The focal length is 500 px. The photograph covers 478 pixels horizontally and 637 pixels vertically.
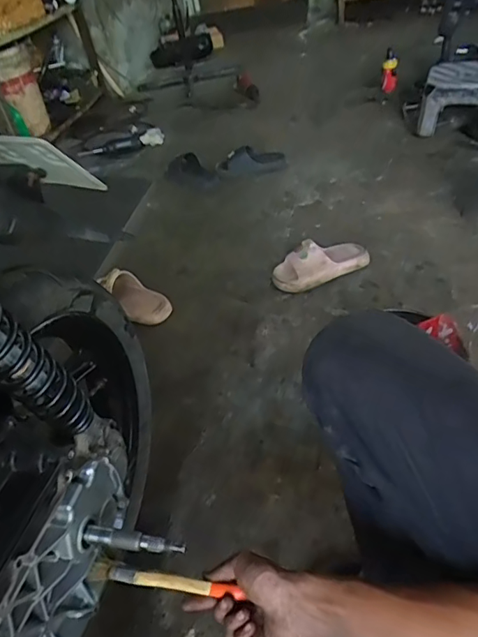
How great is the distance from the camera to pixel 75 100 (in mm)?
2273

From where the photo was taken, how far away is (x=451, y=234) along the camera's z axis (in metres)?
1.27

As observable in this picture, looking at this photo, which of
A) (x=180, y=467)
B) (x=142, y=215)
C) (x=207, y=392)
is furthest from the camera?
(x=142, y=215)

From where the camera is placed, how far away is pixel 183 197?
5.183 ft

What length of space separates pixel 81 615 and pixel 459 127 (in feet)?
5.65

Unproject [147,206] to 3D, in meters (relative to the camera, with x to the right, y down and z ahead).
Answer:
(-0.299, -0.365, 1.620)

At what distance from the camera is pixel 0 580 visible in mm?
420

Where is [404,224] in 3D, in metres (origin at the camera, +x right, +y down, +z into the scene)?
(0.443, -0.252, 1.331)

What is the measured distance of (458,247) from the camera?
1234 millimetres

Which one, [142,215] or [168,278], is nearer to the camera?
[168,278]

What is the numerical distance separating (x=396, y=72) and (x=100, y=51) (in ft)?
4.51

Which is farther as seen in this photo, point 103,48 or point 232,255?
point 103,48

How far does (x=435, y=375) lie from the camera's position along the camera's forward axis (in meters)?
0.42

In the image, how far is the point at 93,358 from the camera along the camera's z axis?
0.73 metres

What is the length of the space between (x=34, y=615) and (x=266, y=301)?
0.82 m

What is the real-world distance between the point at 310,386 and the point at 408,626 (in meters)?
0.20

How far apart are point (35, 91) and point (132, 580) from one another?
2.01 metres

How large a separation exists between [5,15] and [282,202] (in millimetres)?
1286

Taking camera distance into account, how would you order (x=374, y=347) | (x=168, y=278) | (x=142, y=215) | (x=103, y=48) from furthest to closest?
(x=103, y=48)
(x=142, y=215)
(x=168, y=278)
(x=374, y=347)

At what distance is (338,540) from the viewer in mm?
745

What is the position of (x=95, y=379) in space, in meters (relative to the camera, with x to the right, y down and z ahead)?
(-0.216, 0.091, 0.744)

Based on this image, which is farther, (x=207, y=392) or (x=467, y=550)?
(x=207, y=392)

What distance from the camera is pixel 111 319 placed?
2.281 feet
